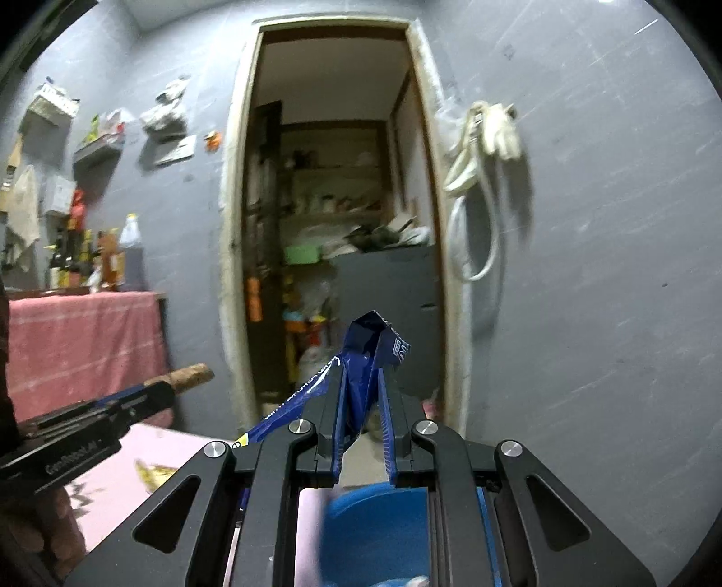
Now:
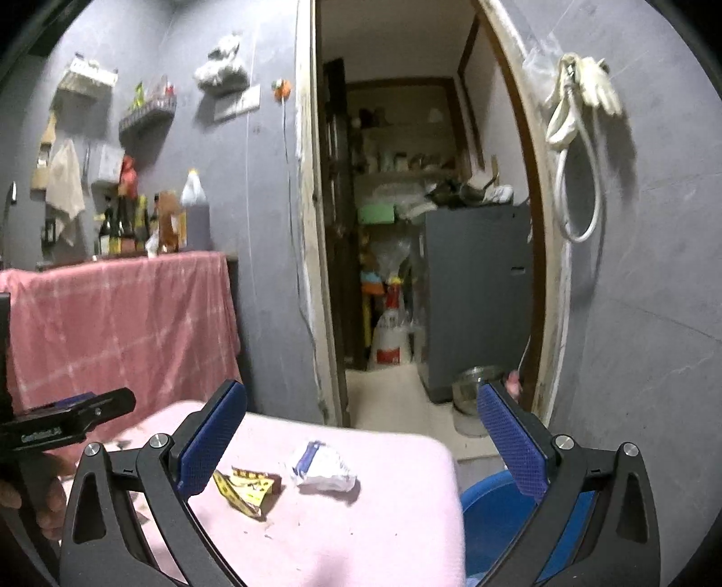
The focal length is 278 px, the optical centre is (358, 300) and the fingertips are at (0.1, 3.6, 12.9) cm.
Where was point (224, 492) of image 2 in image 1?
[143, 479]
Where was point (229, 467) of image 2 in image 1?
[151, 464]
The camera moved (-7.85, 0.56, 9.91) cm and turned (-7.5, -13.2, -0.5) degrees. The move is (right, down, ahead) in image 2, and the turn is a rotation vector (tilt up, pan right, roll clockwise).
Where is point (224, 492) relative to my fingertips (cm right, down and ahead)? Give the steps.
Match in image 1: (143, 479)
Lens distortion: too large to triangulate
Depth ≈ 19.6 cm
Right of the camera ≈ -12.8 cm
Down from the camera ≈ 18.4 cm
From the fingertips = (right, down, depth) − fingertips = (-12.8, 18.4, 19.6) − (0.1, 3.6, 12.9) = (-12.9, 14.8, 6.7) cm
Would closing now pinch that exact spot? no
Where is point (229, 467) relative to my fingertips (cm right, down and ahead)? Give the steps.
Match in image 1: (151, 464)
Lens distortion: too large to triangulate
Depth ≈ 25.7 cm
Right of the camera ≈ -15.0 cm
Down from the camera ≈ 19.6 cm
From the fingertips = (right, down, depth) − fingertips = (-15.0, 19.6, 25.7) − (0.1, 3.6, 12.9) = (-15.1, 16.0, 12.8) cm
Would closing now pinch that exact spot? no
